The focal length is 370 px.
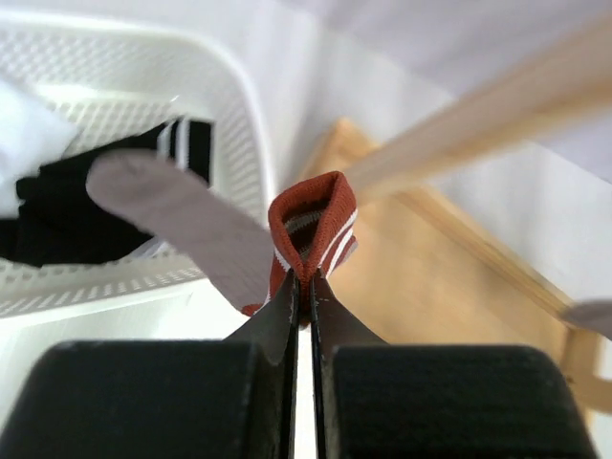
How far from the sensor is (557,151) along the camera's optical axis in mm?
689

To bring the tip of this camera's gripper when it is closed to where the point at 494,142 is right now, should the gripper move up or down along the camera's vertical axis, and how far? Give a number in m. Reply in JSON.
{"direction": "up", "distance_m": 0.065}

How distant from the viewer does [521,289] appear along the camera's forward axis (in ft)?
1.937

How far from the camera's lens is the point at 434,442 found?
30 millimetres

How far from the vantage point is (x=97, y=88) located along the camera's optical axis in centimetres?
36.8

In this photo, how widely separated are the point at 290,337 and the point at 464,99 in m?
0.206

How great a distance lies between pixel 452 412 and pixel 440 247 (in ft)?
1.778

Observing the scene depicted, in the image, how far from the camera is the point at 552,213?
2.205ft

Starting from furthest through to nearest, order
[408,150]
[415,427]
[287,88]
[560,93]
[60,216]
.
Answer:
1. [287,88]
2. [60,216]
3. [408,150]
4. [560,93]
5. [415,427]

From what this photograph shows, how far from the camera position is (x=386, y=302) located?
0.493m

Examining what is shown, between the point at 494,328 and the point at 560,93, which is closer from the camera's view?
the point at 560,93

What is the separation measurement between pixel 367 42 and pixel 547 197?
0.428 meters

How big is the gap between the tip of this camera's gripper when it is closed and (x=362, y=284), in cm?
34.4

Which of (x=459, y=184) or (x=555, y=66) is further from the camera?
(x=459, y=184)

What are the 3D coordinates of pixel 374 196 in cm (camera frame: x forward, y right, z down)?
(29.7, 5.2, -2.9)

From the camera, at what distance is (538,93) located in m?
0.172

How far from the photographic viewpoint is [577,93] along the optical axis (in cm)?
15.7

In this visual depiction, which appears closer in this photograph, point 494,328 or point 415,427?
point 415,427

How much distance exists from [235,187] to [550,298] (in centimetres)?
51.7

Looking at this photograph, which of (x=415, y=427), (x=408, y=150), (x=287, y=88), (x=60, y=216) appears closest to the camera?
(x=415, y=427)

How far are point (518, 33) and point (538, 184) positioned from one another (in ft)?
0.970

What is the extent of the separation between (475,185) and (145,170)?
493 mm

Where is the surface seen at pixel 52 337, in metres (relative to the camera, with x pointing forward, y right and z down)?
(0.338, -0.235, 0.096)

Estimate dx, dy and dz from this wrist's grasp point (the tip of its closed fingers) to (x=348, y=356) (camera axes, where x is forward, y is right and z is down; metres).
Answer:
(-0.113, 0.006, -0.005)

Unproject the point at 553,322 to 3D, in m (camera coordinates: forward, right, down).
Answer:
(0.626, 0.412, 0.153)

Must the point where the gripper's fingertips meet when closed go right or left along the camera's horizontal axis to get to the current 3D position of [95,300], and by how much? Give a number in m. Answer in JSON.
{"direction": "left", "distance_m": 0.163}

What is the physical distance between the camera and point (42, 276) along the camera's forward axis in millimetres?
334
